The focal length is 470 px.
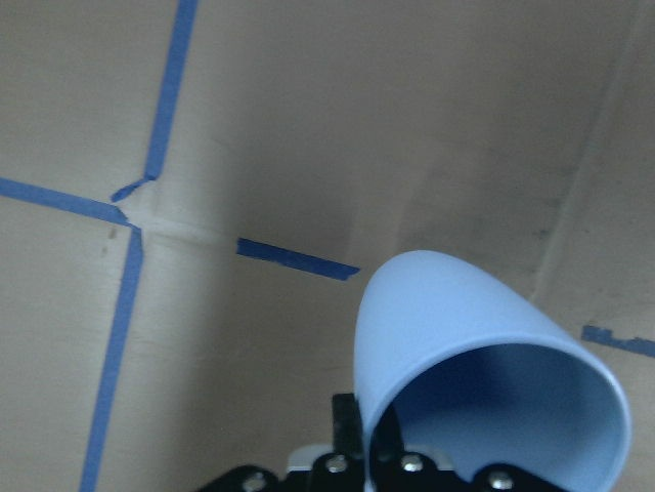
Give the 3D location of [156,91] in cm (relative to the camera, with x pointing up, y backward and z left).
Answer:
(8.4, -25.8, 9.6)

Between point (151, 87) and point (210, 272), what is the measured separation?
0.353ft

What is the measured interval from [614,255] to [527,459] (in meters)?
0.170

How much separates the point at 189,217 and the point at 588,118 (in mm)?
236

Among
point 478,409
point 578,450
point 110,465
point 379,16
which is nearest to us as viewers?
point 578,450

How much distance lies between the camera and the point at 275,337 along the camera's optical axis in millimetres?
291

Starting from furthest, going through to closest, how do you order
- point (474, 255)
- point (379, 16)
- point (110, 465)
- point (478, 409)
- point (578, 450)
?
1. point (110, 465)
2. point (474, 255)
3. point (379, 16)
4. point (478, 409)
5. point (578, 450)

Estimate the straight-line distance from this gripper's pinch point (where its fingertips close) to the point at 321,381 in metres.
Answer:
0.141

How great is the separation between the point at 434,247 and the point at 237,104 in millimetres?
140

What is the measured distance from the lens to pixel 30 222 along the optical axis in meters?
0.271

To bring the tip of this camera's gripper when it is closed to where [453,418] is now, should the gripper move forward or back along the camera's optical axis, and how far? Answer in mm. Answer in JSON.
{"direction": "forward", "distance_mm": 36}

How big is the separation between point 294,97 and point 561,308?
0.205m

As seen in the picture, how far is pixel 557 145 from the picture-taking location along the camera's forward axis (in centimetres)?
27.2

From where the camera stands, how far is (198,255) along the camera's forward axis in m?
0.278

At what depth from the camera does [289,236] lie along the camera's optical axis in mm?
278

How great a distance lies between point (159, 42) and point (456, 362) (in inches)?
8.85

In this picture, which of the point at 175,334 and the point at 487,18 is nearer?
the point at 487,18

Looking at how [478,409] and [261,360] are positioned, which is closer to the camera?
[478,409]

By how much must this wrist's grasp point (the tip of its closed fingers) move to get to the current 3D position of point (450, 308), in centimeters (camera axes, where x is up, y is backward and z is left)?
(3.7, -0.5, -3.0)

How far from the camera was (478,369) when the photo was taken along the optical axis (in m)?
0.213

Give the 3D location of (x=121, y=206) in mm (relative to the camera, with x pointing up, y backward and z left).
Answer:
(22, -271, 121)

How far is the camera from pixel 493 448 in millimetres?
180

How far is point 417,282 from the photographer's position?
0.193 meters

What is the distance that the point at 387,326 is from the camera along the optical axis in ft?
0.564

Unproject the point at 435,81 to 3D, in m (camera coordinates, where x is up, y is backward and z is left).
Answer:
(0.091, -0.262, -0.057)

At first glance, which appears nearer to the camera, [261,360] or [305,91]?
[305,91]

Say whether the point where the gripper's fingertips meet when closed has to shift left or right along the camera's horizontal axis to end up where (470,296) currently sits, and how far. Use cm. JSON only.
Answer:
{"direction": "right", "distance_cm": 3.9}
